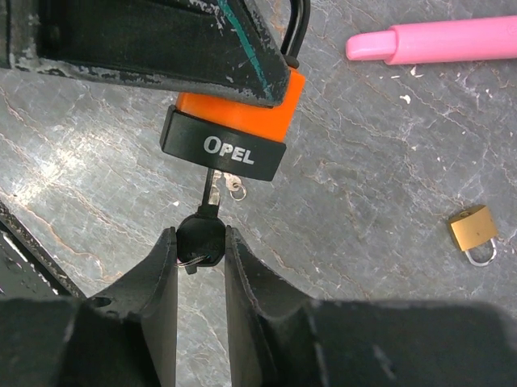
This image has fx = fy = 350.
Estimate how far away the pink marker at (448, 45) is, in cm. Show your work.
Real size: about 3.2 cm
Endpoints: (447, 21), (450, 61)
Size in the image = sqrt((450 - 447)^2 + (61 - 21)^2) = 40 px
Depth = focal length * real size / size in the image = 350 * 3.2 / 40 = 28.0 cm
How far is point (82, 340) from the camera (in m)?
0.033
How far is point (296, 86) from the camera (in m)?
0.126
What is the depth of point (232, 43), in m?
0.105
